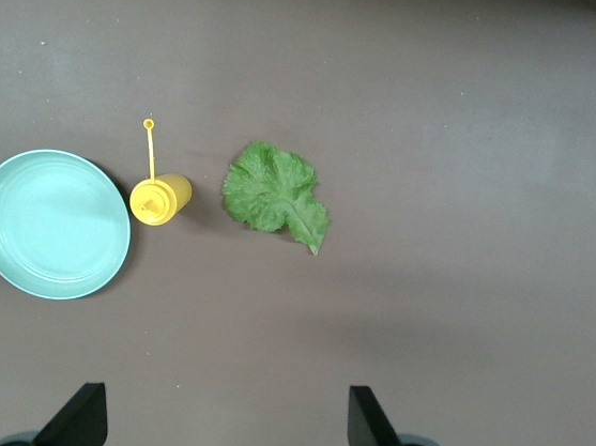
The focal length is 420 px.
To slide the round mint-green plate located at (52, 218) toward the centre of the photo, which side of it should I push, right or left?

left

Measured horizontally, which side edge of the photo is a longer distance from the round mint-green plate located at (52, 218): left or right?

right

